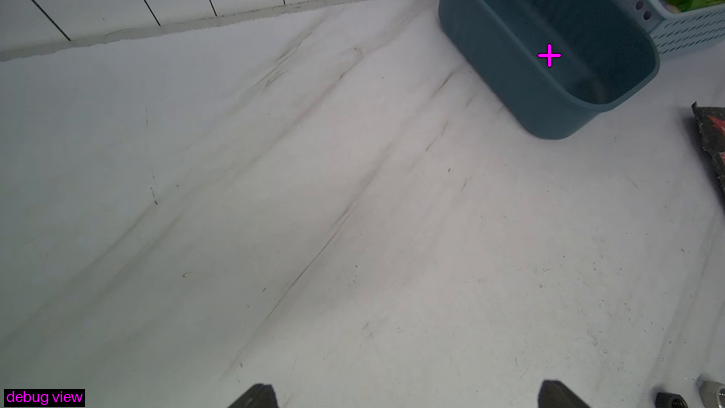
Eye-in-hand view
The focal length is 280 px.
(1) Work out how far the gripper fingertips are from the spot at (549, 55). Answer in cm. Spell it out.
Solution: Forty-three centimetres
